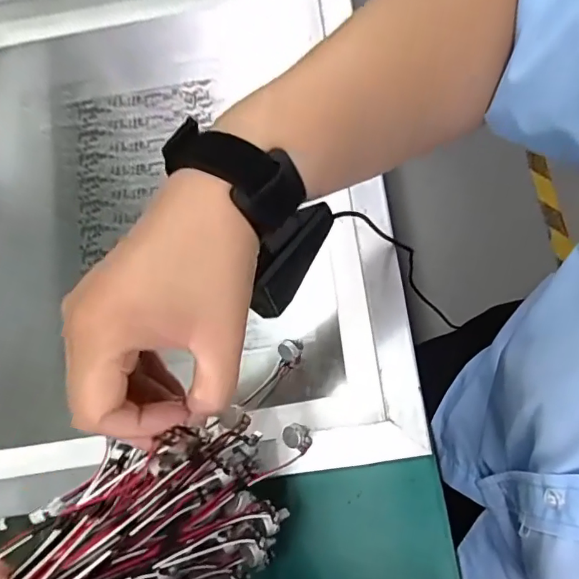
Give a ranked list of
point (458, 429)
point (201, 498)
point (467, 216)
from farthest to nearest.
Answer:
point (467, 216), point (458, 429), point (201, 498)

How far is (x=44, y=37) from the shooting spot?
594 mm

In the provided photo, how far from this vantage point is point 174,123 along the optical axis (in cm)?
52.2

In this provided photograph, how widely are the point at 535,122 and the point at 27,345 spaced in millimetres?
437

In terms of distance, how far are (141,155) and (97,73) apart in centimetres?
10.3

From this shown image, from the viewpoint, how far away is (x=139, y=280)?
219 mm

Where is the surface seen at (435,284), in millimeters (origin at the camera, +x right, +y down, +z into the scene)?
(233, 0, 761)

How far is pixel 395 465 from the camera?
345 millimetres

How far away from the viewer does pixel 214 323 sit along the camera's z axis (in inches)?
9.03

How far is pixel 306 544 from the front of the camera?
1.137ft

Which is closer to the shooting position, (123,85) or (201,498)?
(201,498)

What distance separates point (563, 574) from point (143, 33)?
590mm

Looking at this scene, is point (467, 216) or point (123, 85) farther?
point (467, 216)

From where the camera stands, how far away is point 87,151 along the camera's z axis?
1.723ft

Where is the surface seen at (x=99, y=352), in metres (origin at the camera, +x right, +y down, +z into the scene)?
(-0.077, 0.030, 0.216)

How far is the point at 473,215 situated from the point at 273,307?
51.2cm

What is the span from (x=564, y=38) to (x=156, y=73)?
1.311ft

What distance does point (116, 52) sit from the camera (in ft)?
1.85

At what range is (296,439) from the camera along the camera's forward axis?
1.086 feet

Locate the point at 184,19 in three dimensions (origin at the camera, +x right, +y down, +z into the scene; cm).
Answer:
(-9.3, -25.0, 56.5)

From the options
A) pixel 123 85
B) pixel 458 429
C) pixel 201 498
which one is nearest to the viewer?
pixel 201 498

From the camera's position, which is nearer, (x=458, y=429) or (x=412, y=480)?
(x=412, y=480)

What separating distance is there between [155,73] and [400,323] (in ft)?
1.13
